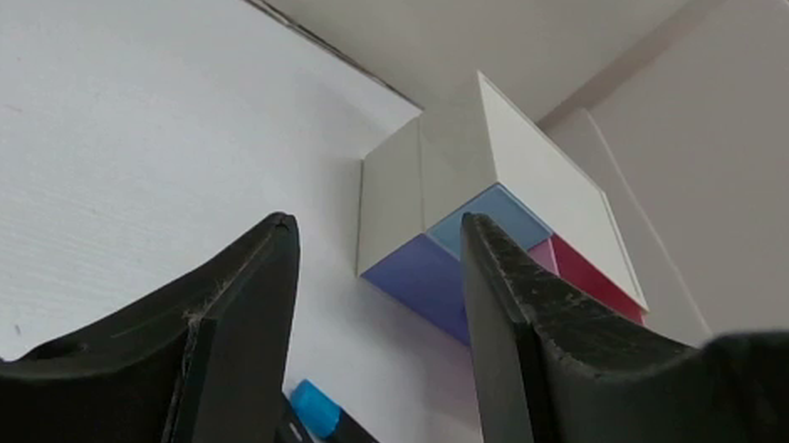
estimated depth of the blue highlighter:
43.5 centimeters
TCP lateral offset to the blue highlighter:
left 4.8 centimeters
